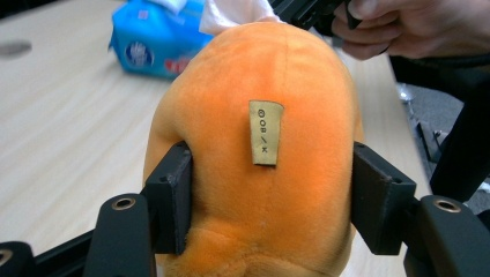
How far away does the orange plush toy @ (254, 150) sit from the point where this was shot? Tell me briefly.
Its depth is about 74 mm.
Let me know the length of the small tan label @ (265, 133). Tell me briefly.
It's 19 mm long.
